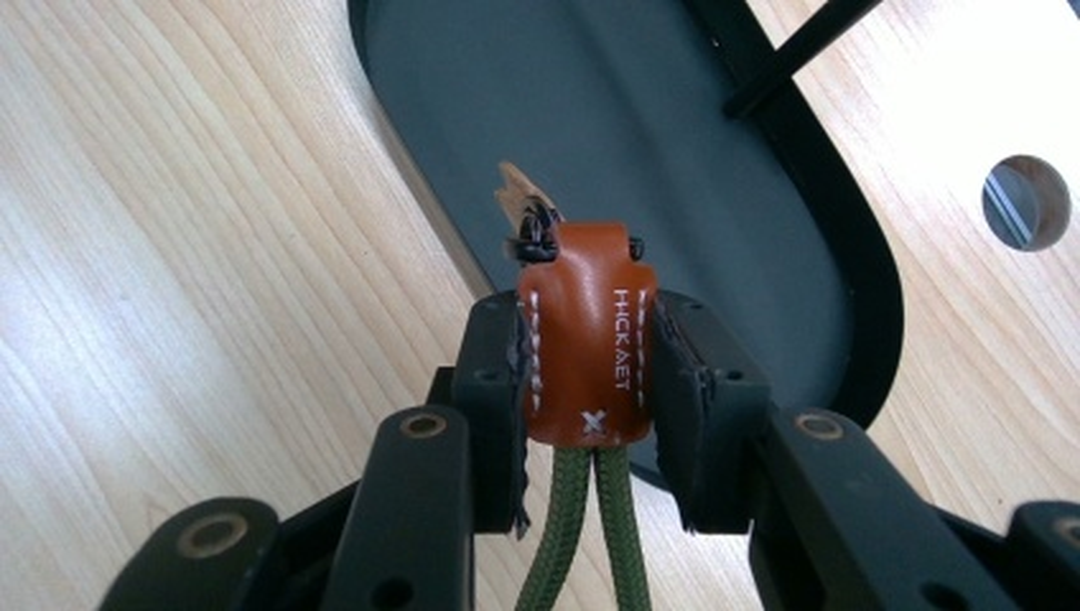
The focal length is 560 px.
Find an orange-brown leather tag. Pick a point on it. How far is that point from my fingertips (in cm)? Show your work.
Where the fingertips would meet: pixel (582, 337), depth: about 11.2 cm
Orange-brown leather tag: pixel (587, 294), depth: about 9.5 cm
Forward = object depth - fingertip depth = 9.5 - 11.2 = -1.7 cm
Right of the fingertips: about -0.1 cm
Down from the fingertips: about -0.8 cm
Total distance = sqrt(forward^2 + right^2 + down^2) = sqrt((-1.7)^2 + (-0.1)^2 + (-0.8)^2) = 1.9 cm
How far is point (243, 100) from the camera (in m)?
0.235
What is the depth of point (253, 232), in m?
0.233
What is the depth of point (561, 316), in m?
0.095
